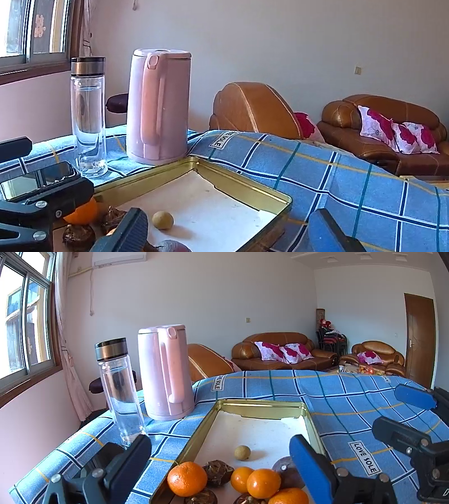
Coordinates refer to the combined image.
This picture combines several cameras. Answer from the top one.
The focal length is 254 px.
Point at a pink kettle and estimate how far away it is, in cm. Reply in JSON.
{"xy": [158, 107], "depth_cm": 42.7}
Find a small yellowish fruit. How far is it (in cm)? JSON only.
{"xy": [162, 219], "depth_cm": 30.1}
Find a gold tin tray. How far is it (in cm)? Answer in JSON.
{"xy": [244, 186], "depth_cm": 38.4}
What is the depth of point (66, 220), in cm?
24.2
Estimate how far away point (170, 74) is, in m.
0.45
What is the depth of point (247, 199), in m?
0.38
